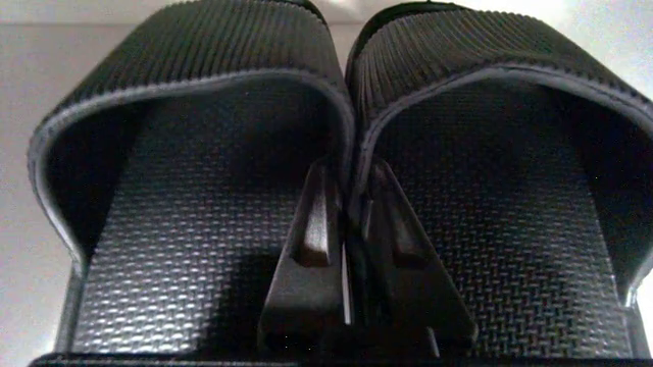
| sensor-to-spot at pixel (432, 149) distance | 216 mm |
| dist the spot at pixel (478, 143) to the spot at pixel (432, 149) | 32 mm |
| camera depth of the spot at pixel (478, 143) | 220 mm |
